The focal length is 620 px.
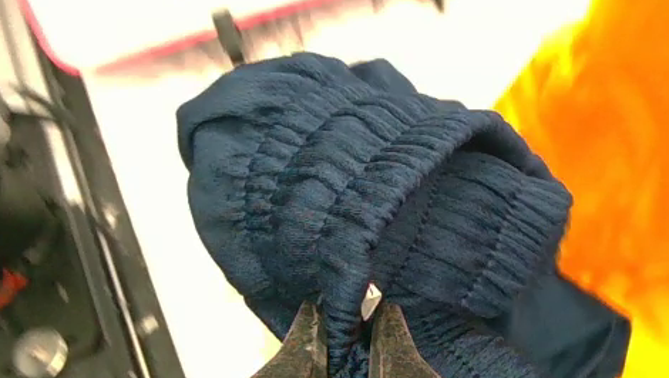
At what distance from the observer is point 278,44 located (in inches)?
18.57

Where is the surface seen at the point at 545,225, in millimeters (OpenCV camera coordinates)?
(53, 9, 151)

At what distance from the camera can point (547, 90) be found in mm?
296

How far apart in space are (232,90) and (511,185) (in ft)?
0.240

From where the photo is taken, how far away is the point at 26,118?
471 millimetres

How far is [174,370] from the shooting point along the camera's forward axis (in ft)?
1.194

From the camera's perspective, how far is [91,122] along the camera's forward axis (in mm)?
464

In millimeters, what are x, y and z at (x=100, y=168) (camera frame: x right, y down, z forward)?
(-162, -13, 443)

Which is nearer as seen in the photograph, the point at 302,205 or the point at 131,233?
the point at 302,205

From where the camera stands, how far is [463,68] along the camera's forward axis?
43.7cm

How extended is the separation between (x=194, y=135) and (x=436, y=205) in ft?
0.208

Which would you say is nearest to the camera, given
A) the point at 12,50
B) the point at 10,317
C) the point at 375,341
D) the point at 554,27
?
the point at 375,341

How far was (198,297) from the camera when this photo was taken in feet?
1.245

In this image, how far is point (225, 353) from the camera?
35.9 centimetres

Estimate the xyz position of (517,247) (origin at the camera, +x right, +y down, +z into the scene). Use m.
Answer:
(0.045, 0.015, 0.150)

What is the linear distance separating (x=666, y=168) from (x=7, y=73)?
1.553 feet

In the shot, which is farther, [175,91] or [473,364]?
[175,91]

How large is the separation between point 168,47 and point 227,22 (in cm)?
4.6

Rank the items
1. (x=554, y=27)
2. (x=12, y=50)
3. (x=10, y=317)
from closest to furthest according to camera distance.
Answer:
(x=10, y=317), (x=554, y=27), (x=12, y=50)

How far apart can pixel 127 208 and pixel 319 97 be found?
30.5 centimetres

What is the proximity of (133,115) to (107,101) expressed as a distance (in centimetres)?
2.6

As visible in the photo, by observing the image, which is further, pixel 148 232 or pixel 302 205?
pixel 148 232

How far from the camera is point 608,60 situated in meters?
0.234
